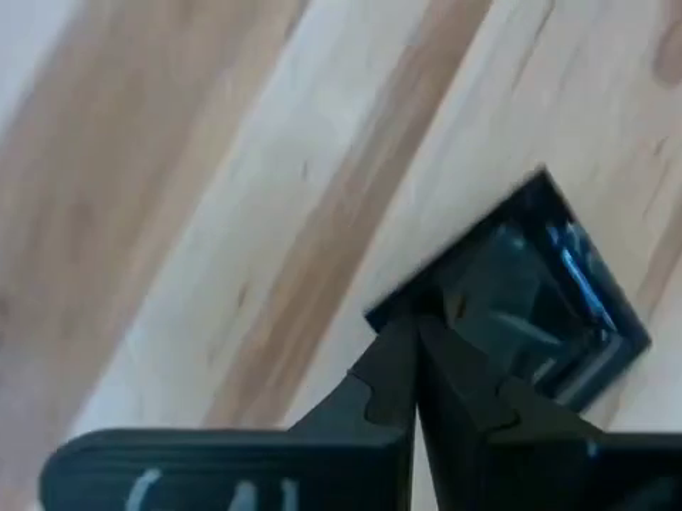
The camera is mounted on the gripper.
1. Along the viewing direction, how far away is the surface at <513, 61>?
12.4 centimetres.
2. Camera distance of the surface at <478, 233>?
11.8 centimetres.
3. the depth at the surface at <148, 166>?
10.7 centimetres.
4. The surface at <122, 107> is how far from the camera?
10.5 centimetres.
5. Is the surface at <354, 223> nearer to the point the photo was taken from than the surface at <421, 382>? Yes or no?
No.
